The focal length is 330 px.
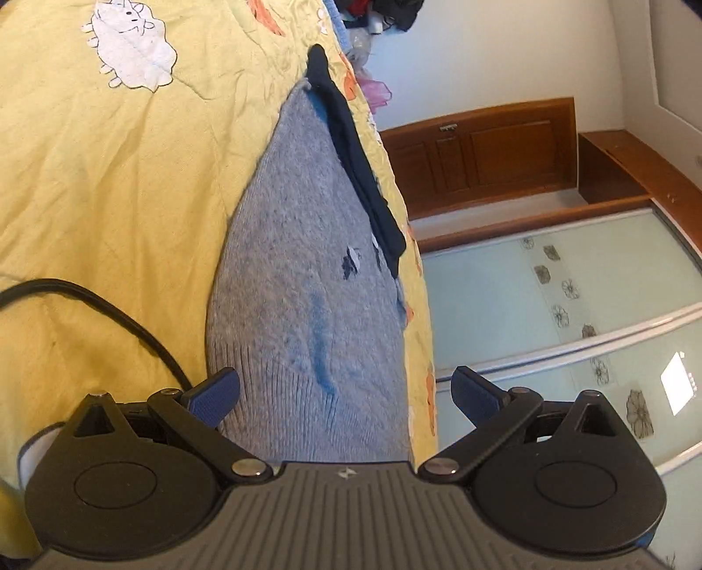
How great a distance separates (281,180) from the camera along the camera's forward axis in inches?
9.57

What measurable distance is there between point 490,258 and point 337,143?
1.438m

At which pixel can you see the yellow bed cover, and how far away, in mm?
(109, 184), 100 mm

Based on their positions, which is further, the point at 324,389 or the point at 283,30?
the point at 283,30

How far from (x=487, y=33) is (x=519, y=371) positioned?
228.1 cm

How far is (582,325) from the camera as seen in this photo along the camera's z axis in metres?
1.145

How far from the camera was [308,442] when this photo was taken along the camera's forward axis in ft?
0.671

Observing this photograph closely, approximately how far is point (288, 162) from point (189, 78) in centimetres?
12.3

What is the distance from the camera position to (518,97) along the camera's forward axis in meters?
2.007

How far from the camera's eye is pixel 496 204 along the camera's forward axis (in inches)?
107.60

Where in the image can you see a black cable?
(101, 307)

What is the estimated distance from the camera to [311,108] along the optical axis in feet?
1.108

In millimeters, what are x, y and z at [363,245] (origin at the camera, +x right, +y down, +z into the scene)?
(25, -62, 442)

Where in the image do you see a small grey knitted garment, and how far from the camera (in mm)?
[303, 272], 250 mm

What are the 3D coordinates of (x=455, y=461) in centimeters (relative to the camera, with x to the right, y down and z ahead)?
(2.4, 3.6, 6.1)

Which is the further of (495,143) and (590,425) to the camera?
(495,143)

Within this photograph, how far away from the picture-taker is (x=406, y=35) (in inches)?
70.56

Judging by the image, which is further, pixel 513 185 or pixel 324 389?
pixel 513 185

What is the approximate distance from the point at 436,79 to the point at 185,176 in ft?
8.330

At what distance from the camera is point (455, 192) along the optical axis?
271.4 cm
